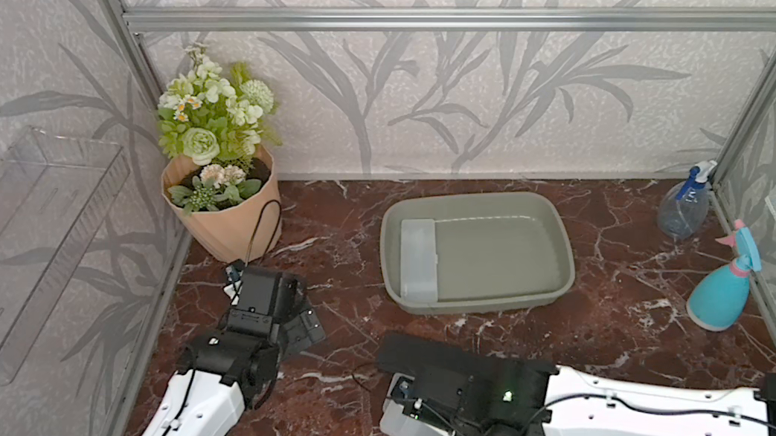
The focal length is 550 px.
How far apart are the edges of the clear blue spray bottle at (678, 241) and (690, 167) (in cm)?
17.5
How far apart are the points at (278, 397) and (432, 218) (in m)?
0.445
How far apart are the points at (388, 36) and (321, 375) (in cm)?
62.4
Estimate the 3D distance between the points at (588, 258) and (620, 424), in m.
0.648
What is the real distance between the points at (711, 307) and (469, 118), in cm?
59.1
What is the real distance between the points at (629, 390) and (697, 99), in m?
0.842
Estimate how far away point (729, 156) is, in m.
1.200
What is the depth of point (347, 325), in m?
0.999
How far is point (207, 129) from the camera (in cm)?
90.9
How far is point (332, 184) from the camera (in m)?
1.231
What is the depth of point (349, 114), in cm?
115.0
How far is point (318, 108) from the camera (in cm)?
113.4
